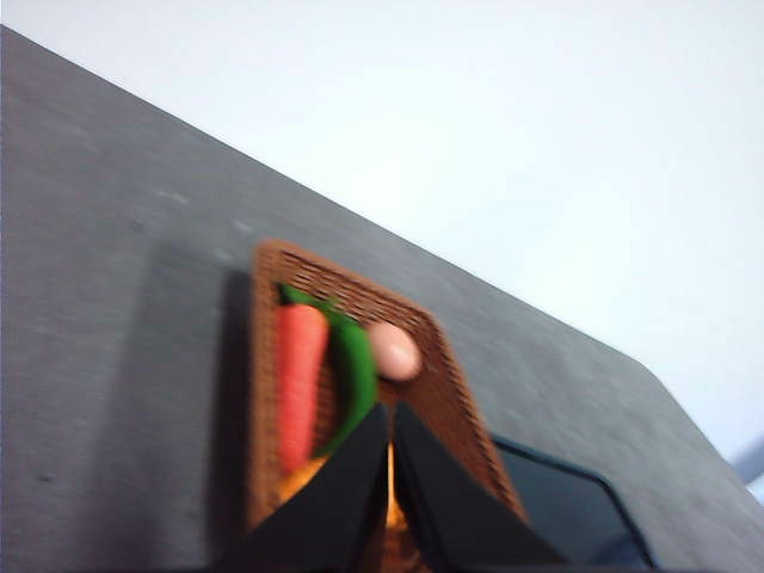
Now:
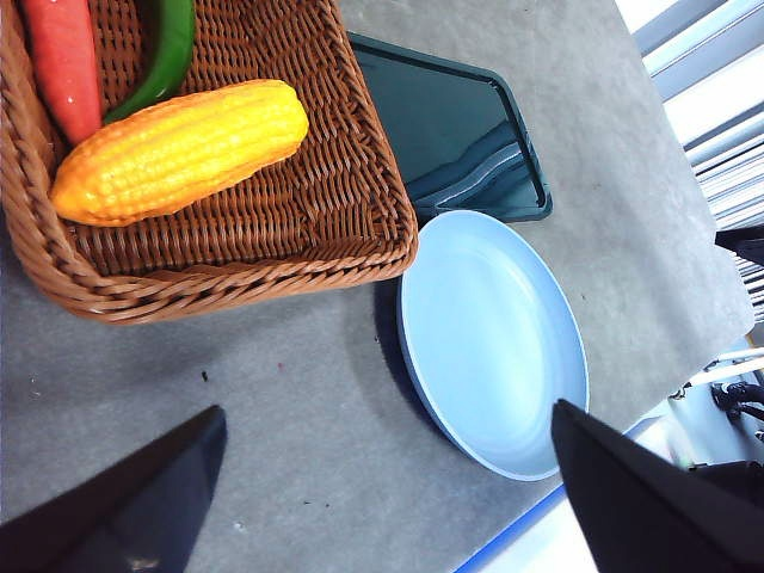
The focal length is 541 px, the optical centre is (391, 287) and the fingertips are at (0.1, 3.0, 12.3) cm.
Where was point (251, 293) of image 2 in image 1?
out of view
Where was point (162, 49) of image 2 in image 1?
[351, 417]
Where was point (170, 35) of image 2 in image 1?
[356, 409]
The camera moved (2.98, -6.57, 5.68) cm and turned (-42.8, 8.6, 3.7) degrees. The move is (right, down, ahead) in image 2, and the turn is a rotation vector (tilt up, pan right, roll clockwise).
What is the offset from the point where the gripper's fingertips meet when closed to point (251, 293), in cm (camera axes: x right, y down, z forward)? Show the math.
Same point in image 1: out of view, so can't triangulate
Estimated depth ≈ 23.2 cm
Right of the camera = (x − centre x) × depth ÷ focal length = (251 − 391) × 23.2 ÷ 541 = -6.0 cm
Down from the camera = (y − centre y) × depth ÷ focal length = (293 − 287) × 23.2 ÷ 541 = 0.3 cm
Offset = (right, down, depth) − fingertips = (-6.0, 0.3, 23.2) − (0.1, 3.0, 12.3) = (-6.1, -2.7, 10.9) cm
Between the fingers? no
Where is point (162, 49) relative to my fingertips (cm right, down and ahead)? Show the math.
Same point in image 1: (351, 417)
Lens distortion: small
Without the rotation = (351, 417) rotated by (42.8, -8.6, -3.7) degrees = (249, -13)
Disparity in x = 249 − 162 = 87 px
Pixels from centre = 249 − 391 = -142 px
Depth = (focal length × move right − pixels from centre × move ahead) ÷ disparity = (541 × 2.98 − (-142) × 5.68) ÷ 87 = (1612.18 − (-806.56)) ÷ 87 = 2418.74 ÷ 87 = 27.8 cm
Right of the camera ≈ -11.6 cm
Down from the camera ≈ -12.1 cm
Offset = (right, down, depth) − fingertips = (-11.6, -12.1, 27.8) − (0.1, 3.0, 12.3) = (-11.7, -15.1, 15.5) cm
Between the fingers? no
